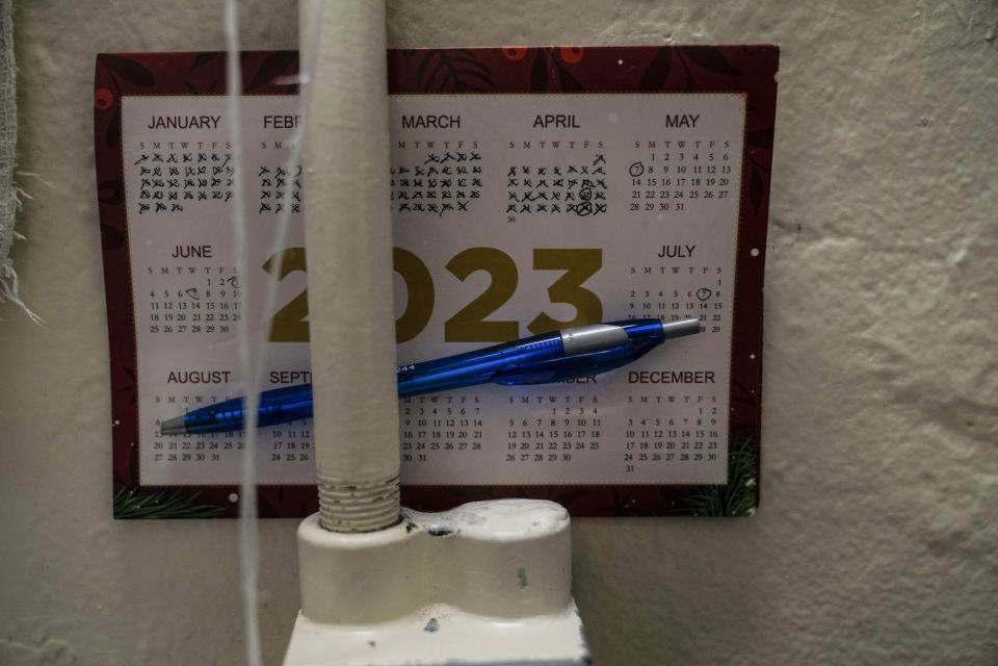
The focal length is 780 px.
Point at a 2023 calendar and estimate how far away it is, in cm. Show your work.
Location: (469, 270)
Endpoints: (105, 275), (760, 270)
Apparent span = sqrt((760 - 105)^2 + (275 - 270)^2) = 655 px
Actual span ≈ 17.5 cm
Distance = focal length * actual span / apparent span = 780 * 17.5 / 655 = 20.8 cm
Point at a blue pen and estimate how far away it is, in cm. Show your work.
Location: (468, 369)
Endpoints: (160, 428), (697, 328)
Apparent span = sqrt((697 - 160)^2 + (428 - 328)^2) = 546 px
Actual span ≈ 14.2 cm
Distance = focal length * actual span / apparent span = 780 * 14.2 / 546 = 20.3 cm
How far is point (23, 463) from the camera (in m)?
0.214
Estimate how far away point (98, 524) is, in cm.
21.4
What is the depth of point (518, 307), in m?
0.208
